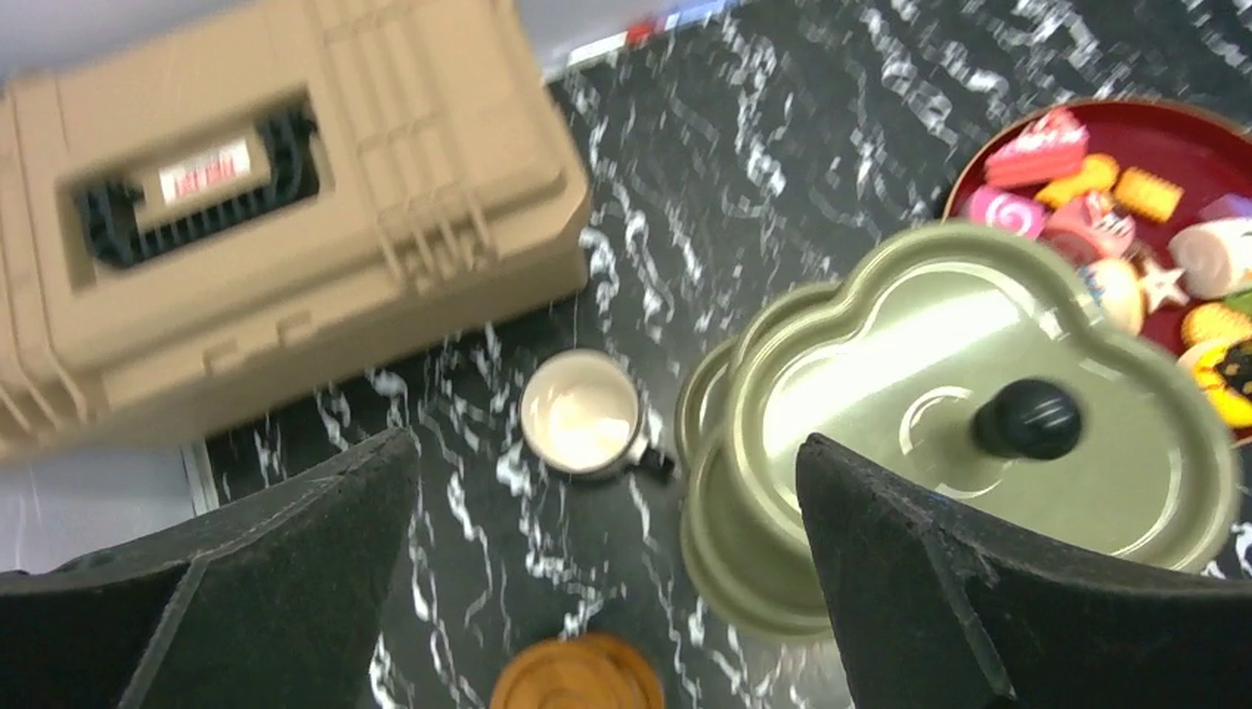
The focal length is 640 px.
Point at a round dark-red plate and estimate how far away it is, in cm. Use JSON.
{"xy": [1167, 139], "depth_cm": 54.6}
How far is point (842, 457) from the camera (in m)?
0.123
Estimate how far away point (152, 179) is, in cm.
39.9
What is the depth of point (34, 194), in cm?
38.8
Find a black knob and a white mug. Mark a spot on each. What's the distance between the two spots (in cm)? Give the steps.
Black knob: at (1028, 424), depth ≈ 20.9 cm
White mug: at (585, 424), depth ≈ 44.8 cm
Gap across the image ≈ 15.9 cm
Depth gap = 44.8 − 20.9 = 23.9 cm
Total distance = √(gap across the image² + depth gap²) = √(15.9² + 23.9²) = 28.7 cm
